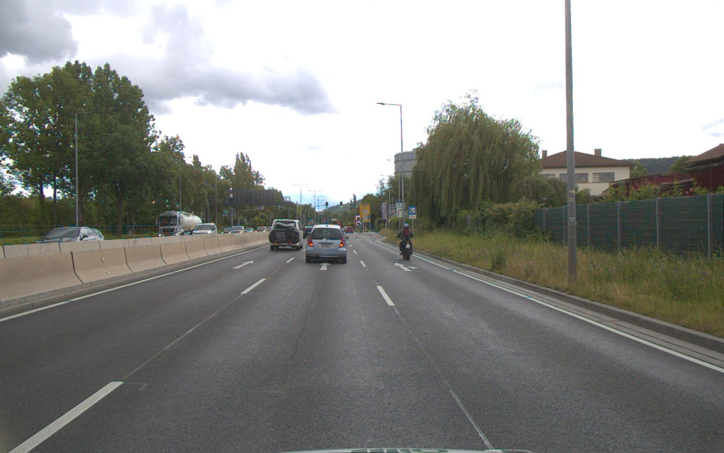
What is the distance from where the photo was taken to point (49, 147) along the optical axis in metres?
64.2

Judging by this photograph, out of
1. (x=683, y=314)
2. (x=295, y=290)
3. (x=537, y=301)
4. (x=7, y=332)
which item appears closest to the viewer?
(x=7, y=332)

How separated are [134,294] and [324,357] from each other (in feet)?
26.1

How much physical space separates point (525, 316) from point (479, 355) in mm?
3679

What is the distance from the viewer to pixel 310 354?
735 cm

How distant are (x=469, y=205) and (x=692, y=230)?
36.2 metres

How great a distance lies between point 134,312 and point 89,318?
37.3 inches

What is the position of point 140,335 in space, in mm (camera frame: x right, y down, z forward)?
(-3166, 1498, 8484)

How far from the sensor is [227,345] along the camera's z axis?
7.73 metres

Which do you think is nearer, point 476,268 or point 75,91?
point 476,268

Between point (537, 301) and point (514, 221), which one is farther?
point (514, 221)

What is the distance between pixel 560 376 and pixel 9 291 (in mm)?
9928

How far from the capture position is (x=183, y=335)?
855cm

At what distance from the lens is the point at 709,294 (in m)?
10.7

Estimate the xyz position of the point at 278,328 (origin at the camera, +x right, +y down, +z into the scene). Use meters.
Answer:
(-1.35, 1.52, 9.20)

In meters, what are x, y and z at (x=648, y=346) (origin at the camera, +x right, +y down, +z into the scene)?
(3.69, 1.55, 8.02)

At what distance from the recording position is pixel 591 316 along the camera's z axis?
1096 centimetres

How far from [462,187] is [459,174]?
102cm

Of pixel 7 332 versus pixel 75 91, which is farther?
pixel 75 91

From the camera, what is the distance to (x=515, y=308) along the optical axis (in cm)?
1196

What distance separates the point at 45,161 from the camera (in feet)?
199

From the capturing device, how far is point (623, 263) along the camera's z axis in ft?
46.2

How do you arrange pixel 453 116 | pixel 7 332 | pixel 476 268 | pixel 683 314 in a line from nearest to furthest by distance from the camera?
pixel 7 332 < pixel 683 314 < pixel 476 268 < pixel 453 116
